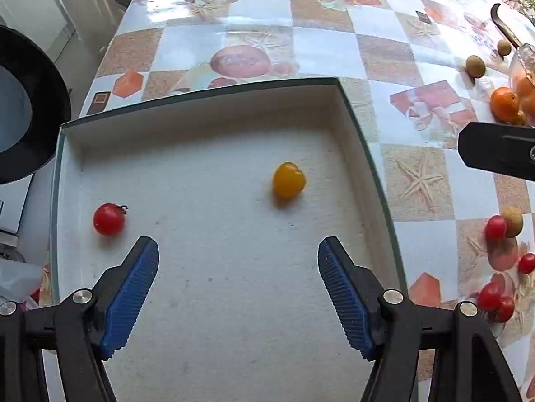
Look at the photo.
Toward which side of the frame must the box at <364, 148> be moved to get to the red tomato at <109, 219>? Say left or right.
Answer:
Left.
In the photo, does the red tomato at <109, 219> lie right or left of the yellow tomato at <288, 180>?
Answer:
Left.
Is the yellow tomato at <288, 180> thinner than 1 centimetre across? Reply YES or NO.
Answer:
NO.
For the box at <364, 148> to reach the red tomato at <109, 219>, which vertical direction in the image does it need to move?
Answer:
Down.
